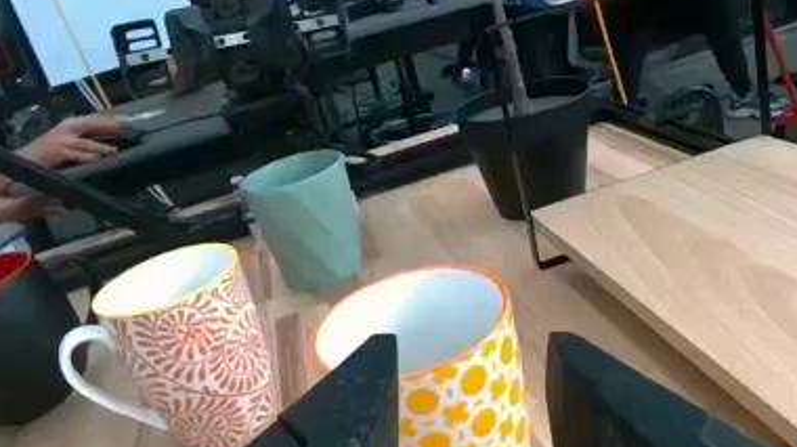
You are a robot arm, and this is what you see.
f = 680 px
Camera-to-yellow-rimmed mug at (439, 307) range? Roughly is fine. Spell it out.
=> twelve inches
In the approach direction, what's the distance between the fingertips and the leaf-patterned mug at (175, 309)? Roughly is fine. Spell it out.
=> nine inches
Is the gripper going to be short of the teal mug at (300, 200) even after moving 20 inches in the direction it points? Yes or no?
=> no
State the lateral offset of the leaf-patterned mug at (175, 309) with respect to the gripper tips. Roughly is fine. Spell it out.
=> five inches left
